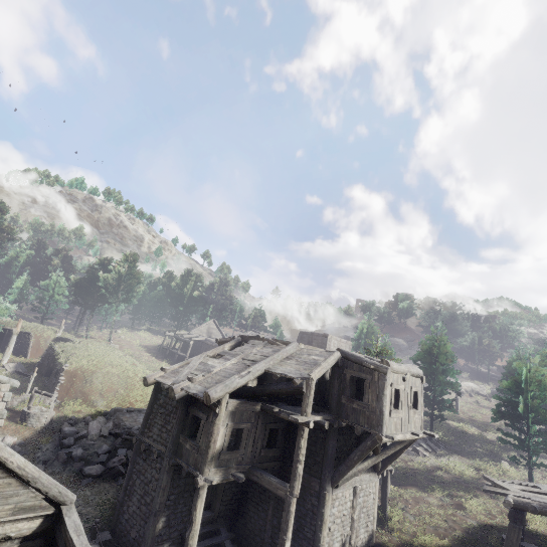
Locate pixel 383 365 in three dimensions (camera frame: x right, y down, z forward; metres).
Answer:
(4.75, 4.09, 14.11)

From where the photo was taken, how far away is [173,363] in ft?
156

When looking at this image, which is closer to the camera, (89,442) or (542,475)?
(89,442)

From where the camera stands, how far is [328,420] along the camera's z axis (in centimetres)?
1437

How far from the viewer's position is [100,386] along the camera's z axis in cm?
2603

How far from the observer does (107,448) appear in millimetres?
18996

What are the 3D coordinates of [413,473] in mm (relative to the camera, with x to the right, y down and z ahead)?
(10602, 15328, 24513)

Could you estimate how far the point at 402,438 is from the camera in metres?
14.4

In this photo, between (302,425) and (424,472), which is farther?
(424,472)

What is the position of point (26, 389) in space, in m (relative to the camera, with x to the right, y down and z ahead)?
(-19.77, 9.42, 24.46)

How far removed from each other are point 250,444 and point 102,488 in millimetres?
9670

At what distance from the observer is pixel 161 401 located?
15227mm

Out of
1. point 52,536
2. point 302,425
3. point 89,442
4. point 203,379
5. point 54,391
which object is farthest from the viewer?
point 54,391

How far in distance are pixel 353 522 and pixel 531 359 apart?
63.3ft

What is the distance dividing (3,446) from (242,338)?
12.7m

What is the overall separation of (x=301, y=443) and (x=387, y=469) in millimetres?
9062

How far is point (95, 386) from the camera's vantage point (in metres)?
25.7

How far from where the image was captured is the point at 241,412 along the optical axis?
13799 millimetres

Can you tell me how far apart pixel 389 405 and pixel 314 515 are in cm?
575

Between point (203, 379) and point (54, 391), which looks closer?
point (203, 379)

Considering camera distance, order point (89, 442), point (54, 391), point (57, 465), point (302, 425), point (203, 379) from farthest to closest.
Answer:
1. point (54, 391)
2. point (89, 442)
3. point (57, 465)
4. point (203, 379)
5. point (302, 425)

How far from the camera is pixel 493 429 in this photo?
41.3 meters

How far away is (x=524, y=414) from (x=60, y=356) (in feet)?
119
